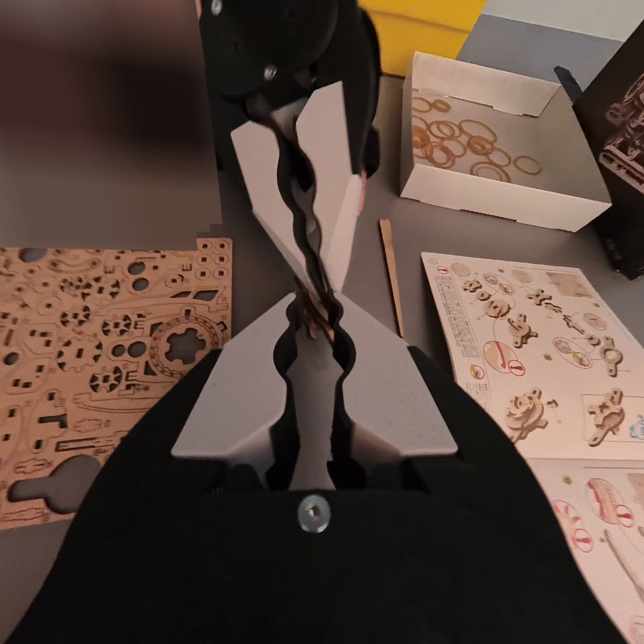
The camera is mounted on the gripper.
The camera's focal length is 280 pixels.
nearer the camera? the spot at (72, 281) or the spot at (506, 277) The spot at (72, 281).
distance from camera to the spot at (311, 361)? 182 mm.
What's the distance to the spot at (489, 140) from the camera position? 304 mm.
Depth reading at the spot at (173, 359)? 171 mm.
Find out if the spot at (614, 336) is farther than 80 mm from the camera Yes.
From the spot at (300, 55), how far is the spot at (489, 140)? 270 mm.
